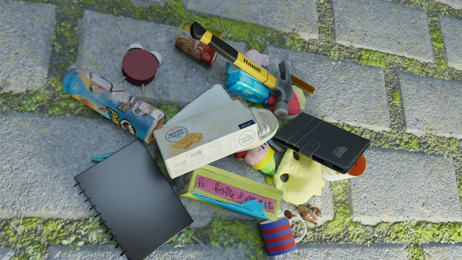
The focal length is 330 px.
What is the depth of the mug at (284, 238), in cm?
81.4
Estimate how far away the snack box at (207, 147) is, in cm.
72.0
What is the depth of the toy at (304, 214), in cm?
87.4
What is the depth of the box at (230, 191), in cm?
78.0
